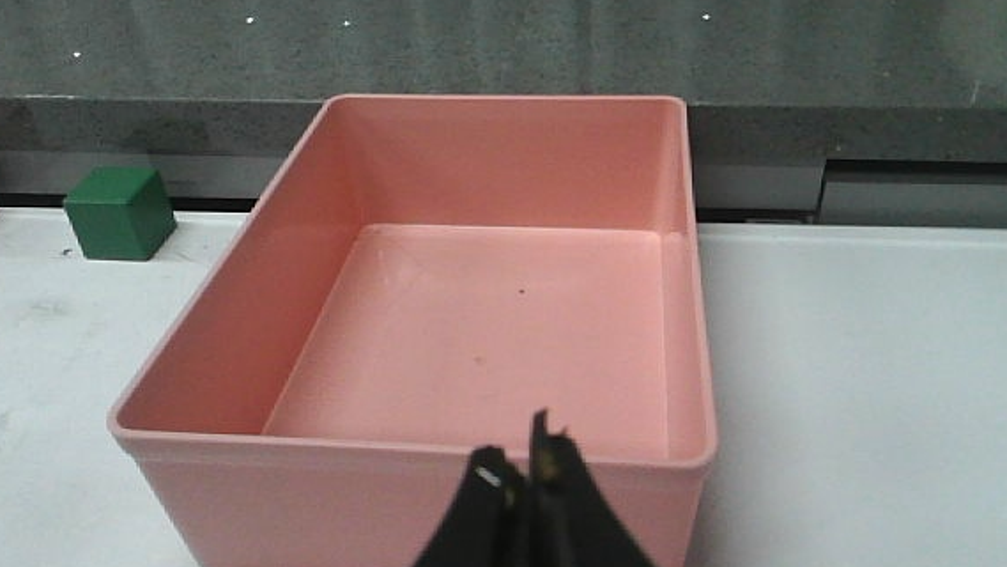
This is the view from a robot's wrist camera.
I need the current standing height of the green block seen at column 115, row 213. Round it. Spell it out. five centimetres
